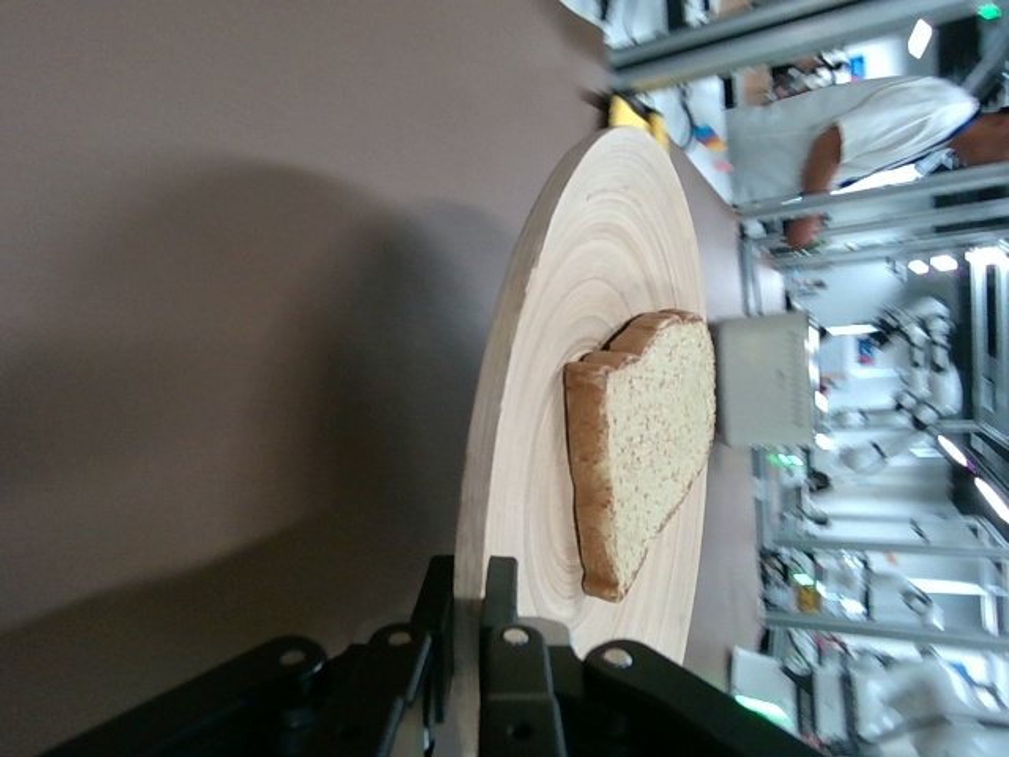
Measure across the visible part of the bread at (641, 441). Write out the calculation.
True size: about 11.2 cm
Endpoints: (635, 317), (647, 547)
Size in pixels = sqrt((647 - 635)^2 + (547 - 317)^2) = 230 px
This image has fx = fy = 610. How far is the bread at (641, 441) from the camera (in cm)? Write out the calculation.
Depth = focal length * true size / size in pixels = 610 * 11.2 / 230 = 29.7 cm
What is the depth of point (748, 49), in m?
0.580
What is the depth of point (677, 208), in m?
0.309
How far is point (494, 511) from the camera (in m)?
0.148
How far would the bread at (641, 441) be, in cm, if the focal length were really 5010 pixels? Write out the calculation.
Depth = focal length * true size / size in pixels = 5010 * 11.2 / 230 = 244.0 cm
